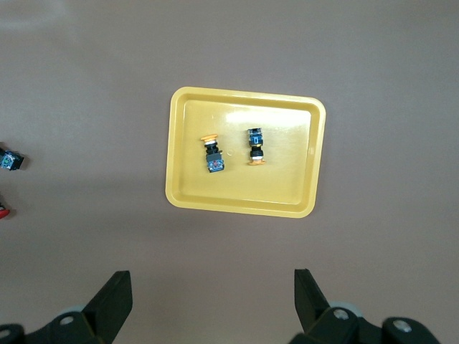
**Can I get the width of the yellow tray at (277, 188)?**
Probably around 32.9 cm.

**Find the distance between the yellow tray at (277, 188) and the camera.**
Close to 63.8 cm.

